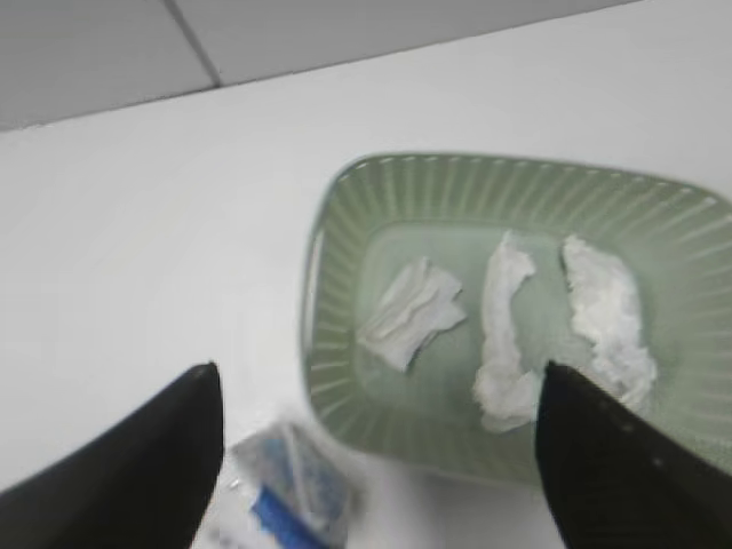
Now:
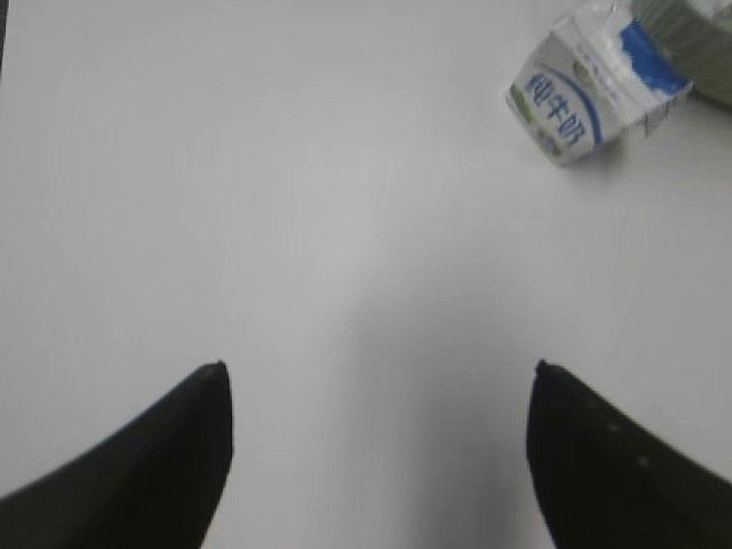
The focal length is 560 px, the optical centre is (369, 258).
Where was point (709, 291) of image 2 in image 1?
out of view
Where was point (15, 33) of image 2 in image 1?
out of view
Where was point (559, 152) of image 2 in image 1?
out of view
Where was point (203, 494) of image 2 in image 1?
on the gripper
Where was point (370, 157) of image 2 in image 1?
out of view
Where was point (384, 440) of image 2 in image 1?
out of view
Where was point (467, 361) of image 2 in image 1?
out of view
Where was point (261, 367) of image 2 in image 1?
out of view
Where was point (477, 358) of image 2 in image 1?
out of view
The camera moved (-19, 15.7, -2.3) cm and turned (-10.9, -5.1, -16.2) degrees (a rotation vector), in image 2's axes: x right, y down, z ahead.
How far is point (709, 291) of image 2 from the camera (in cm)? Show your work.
Match in image 1: out of view, so can't triangulate
Depth by eye ≈ 35.8 cm
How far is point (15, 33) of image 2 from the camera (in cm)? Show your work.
Match in image 1: out of view, so can't triangulate
Depth by eye ≈ 40.6 cm
